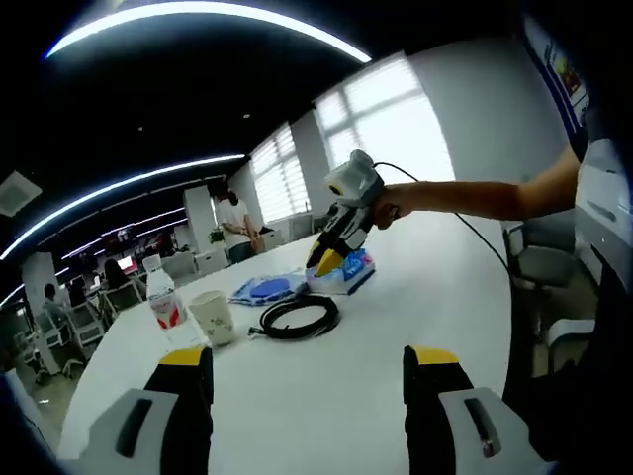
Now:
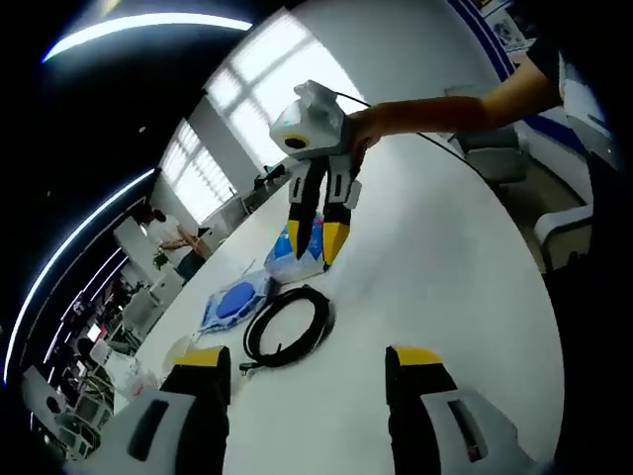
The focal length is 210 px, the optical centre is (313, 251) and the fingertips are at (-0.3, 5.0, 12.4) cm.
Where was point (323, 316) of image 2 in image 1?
[328, 319]
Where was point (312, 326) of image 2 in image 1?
[317, 321]
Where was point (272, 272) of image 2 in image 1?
[308, 279]
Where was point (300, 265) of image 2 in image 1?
[327, 281]
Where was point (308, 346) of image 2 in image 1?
[307, 333]
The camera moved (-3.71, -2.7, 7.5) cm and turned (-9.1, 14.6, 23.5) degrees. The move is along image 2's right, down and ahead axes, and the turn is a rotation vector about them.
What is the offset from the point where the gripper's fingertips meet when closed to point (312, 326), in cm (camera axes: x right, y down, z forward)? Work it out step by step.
Same point in image 1: (317, 321)
Lens distortion: small
Corrected for the turn = (317, 321) rotated by (9.1, -14.6, -23.5) degrees = (285, 290)
Shift in y = 290 - 326 = -36 px
Pixels from centre = 290 - 251 = 39 px
Depth = (focal length * move down - pixels from centre * move ahead) / shift = (210 * (-2.7) - 39 * 7.5) / (-36) = (-567 - 292.5) / (-36) = -859.5 / (-36) = 23.9 cm
Right of the camera ~ -0.2 cm
Down from the camera ~ 8.9 cm
Offset = (right, down, depth) - fingertips = (-0.2, 8.9, 23.9) - (-0.3, 5.0, 12.4) = (0.1, 3.9, 11.5) cm
If I closed now, would that point be between the fingertips? no
